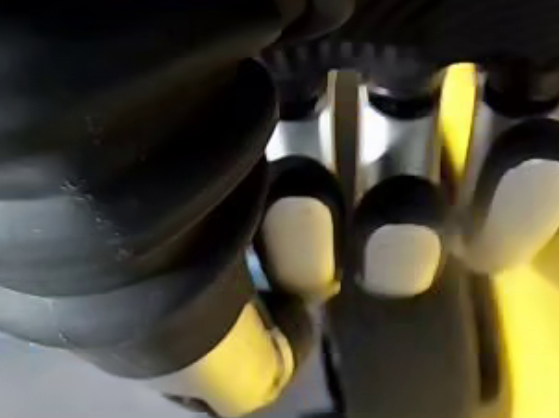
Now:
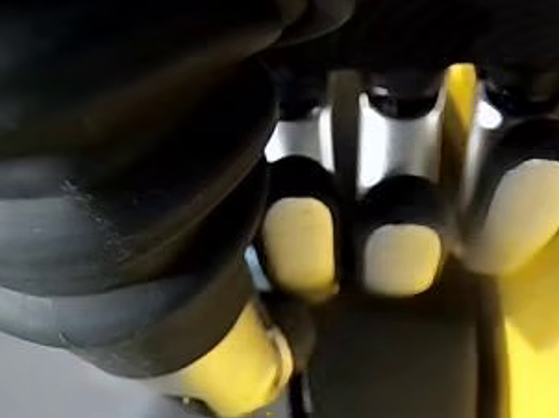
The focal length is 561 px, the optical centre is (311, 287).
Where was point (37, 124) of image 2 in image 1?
on the gripper
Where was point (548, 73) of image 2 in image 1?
on the gripper
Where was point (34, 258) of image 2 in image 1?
on the gripper
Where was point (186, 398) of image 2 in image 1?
on the gripper
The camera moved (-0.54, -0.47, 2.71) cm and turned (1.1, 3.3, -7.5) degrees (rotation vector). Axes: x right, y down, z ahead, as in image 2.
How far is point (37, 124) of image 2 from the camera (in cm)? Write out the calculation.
Match in image 1: it moves with the camera, so can't triangulate
Estimated depth ≈ 4.2 cm
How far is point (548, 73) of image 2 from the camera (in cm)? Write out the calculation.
Match in image 1: it moves with the camera, so can't triangulate
Estimated depth ≈ 9.0 cm
